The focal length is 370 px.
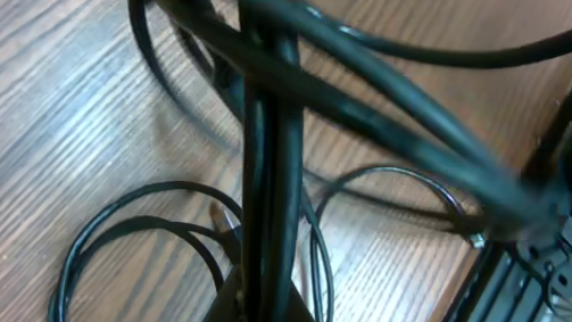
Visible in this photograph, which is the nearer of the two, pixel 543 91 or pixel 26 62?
pixel 26 62

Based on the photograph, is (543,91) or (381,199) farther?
(543,91)

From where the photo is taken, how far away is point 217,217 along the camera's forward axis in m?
0.225

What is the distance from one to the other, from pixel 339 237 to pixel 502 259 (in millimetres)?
127

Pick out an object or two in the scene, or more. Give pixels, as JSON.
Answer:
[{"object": "tangled cables", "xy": [268, 178]}]

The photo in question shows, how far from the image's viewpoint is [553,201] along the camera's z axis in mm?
284

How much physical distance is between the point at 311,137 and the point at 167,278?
0.412 ft

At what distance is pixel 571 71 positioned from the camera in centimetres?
34.1

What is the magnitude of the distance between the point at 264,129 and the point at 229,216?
0.551 ft

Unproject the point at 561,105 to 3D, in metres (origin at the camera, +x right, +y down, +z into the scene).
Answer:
(0.240, -0.049, 0.332)

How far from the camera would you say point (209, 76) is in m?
0.227

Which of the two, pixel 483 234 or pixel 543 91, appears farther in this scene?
pixel 543 91

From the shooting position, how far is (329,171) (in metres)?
0.253

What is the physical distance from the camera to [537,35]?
32.8 cm

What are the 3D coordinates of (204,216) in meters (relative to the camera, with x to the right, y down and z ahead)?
(-0.050, 0.034, 0.222)

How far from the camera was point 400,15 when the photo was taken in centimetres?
27.9

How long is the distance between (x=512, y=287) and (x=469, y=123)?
0.413 feet

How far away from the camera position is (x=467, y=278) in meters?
0.288
